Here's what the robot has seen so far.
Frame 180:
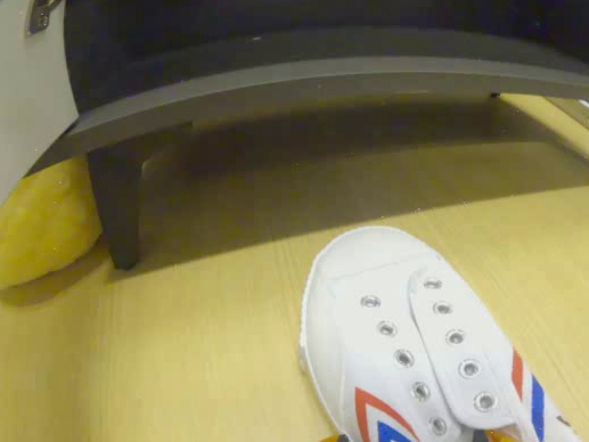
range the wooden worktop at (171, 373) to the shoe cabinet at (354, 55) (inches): 10.0
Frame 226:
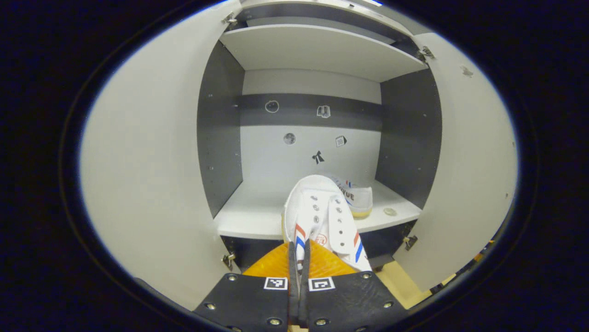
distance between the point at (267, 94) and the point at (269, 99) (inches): 0.6
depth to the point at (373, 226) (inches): 8.3
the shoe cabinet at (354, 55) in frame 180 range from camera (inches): 8.8
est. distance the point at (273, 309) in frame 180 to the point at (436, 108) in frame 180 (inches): 14.7
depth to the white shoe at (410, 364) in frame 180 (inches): 5.4
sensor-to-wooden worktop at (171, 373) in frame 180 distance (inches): 7.5
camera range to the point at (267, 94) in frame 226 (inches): 12.6
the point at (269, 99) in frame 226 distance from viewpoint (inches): 12.8
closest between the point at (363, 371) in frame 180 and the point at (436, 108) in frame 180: point at (363, 371) in frame 180
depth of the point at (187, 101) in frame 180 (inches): 7.2
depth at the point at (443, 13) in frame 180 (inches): 14.2
